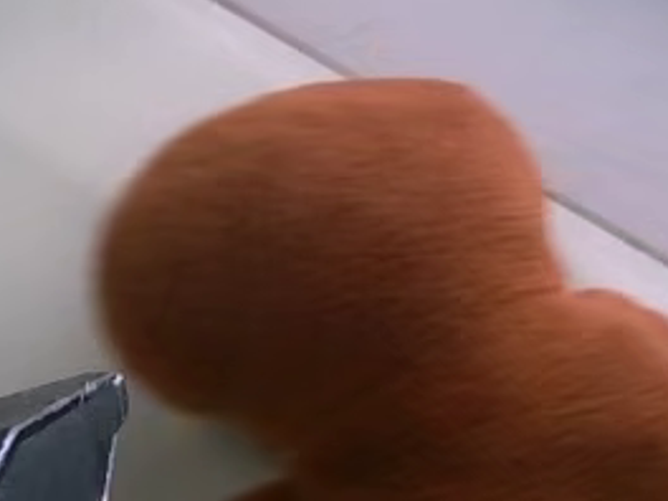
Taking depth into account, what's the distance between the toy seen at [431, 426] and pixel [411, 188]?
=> Around 28 millimetres.
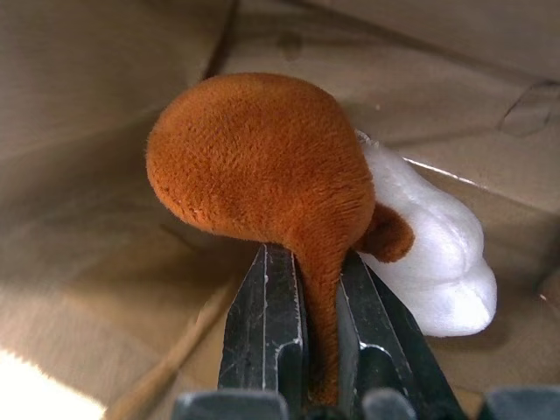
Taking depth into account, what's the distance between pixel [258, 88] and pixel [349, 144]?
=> Around 27 millimetres.
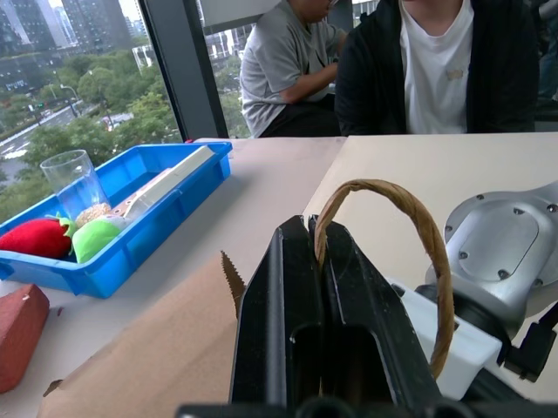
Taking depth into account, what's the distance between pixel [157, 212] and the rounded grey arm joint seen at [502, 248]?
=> Around 381 millimetres.
